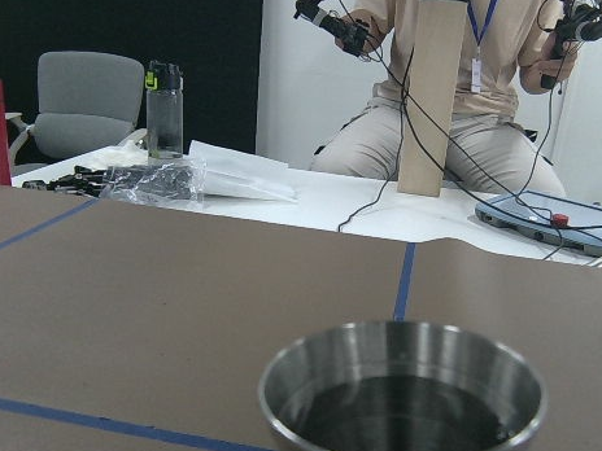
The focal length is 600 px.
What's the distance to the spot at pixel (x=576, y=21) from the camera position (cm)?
119.6cm from the camera.
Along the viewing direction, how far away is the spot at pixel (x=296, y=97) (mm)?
The spot at pixel (x=296, y=97) sits about 2607mm away.
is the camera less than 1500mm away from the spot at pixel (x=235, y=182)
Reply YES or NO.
YES
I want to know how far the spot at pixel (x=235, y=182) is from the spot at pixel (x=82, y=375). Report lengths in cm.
Roughly 76.8cm.
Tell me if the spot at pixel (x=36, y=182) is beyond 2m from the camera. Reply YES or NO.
NO
